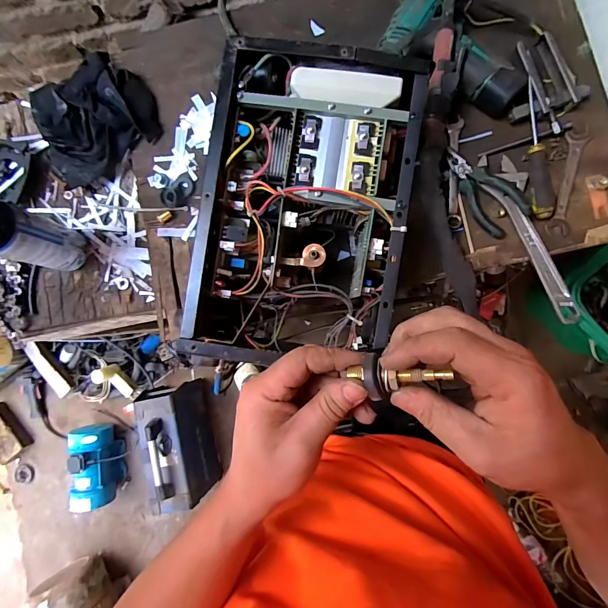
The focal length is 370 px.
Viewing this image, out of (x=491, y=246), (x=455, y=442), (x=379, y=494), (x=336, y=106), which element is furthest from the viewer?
(x=491, y=246)

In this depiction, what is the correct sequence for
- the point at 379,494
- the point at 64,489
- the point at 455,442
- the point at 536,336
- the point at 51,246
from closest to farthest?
1. the point at 455,442
2. the point at 379,494
3. the point at 51,246
4. the point at 536,336
5. the point at 64,489

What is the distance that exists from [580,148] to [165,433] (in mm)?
1129

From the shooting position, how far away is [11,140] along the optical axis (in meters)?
0.51

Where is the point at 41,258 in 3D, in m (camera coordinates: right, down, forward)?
(-0.319, -0.056, 0.449)

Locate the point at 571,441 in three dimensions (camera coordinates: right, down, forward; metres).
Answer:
(0.146, 0.075, 0.201)

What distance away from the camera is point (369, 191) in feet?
1.30

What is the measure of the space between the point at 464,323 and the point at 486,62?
0.40 metres

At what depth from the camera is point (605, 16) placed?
474 millimetres

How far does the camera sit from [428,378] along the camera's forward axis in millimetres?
226

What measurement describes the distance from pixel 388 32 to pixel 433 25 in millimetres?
55

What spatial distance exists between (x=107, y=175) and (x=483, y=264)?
53.9 cm

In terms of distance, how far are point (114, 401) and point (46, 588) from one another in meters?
0.52

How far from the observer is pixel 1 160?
0.52 meters

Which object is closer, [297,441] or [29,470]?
[297,441]

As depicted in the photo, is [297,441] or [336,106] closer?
[297,441]

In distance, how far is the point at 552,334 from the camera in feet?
3.44

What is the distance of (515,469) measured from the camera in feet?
0.65

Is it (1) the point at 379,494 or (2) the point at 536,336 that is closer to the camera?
(1) the point at 379,494

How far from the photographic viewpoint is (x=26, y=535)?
1253 millimetres

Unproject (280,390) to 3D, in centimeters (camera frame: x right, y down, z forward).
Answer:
(-1.5, 5.5, 23.5)

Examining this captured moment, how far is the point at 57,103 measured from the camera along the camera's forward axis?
487 millimetres

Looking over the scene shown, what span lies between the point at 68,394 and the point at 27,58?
3.302ft
